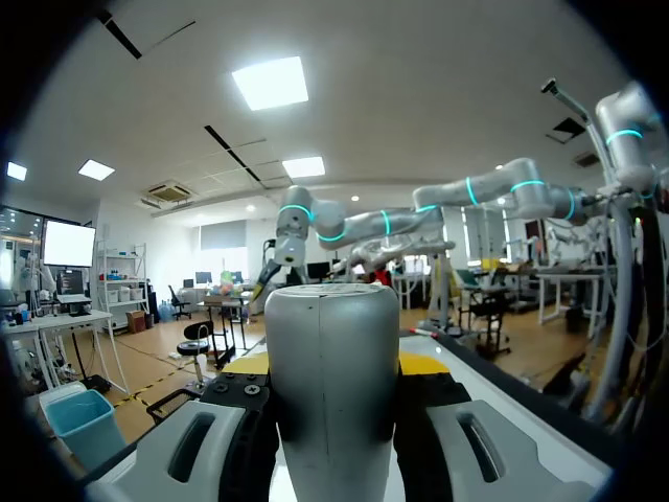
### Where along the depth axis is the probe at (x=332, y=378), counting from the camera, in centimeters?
6.6

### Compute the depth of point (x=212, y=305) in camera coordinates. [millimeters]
1941

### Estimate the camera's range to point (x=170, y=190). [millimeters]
3046

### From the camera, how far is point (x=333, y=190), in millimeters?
4168

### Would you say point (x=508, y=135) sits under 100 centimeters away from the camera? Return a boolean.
False

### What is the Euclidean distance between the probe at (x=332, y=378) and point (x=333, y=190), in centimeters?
432.3

